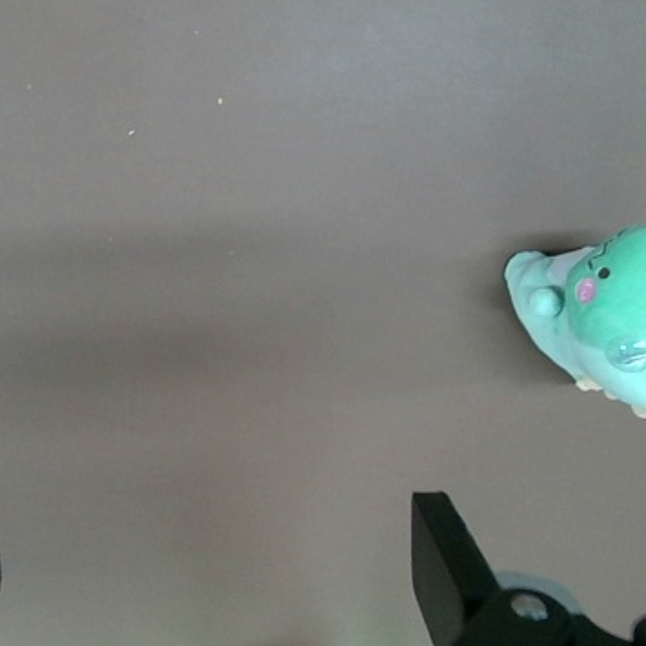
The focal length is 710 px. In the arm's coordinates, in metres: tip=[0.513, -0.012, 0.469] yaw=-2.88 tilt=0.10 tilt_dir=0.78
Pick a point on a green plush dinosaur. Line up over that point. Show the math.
Green plush dinosaur: at (625, 317)
Going straight down, the gripper lands at: (279, 232)
Error right in the image: about 0.231 m
Error up in the image: about -0.034 m
Image right, in the arm's axes = (cos(yaw), sin(yaw)) = (cos(-2.88), sin(-2.88)) = (-0.966, -0.259)
Image up, in the arm's axes = (-sin(yaw), cos(yaw)) = (0.259, -0.966)
Move = error right * image right + error up * image up = 0.231 * (-0.966, -0.259) + (-0.034) * (0.259, -0.966) = (-0.232, -0.027) m
Goal = tip + move = (0.513, -0.012) + (-0.232, -0.027) = (0.281, -0.039) m
Length of the move = sqrt((-0.232)^2 + (-0.027)^2) = 0.234 m
Lined up already (within 0.02 m)? 0.234 >= 0.02, so no
